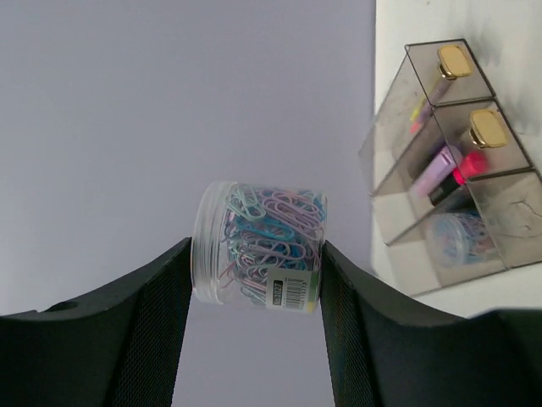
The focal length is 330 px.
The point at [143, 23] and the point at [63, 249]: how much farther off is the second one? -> 129 mm
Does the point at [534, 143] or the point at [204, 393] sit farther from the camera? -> the point at [204, 393]
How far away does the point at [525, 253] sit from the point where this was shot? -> 265 mm
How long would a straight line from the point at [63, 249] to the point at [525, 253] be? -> 697 mm
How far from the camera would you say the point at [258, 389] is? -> 562 mm
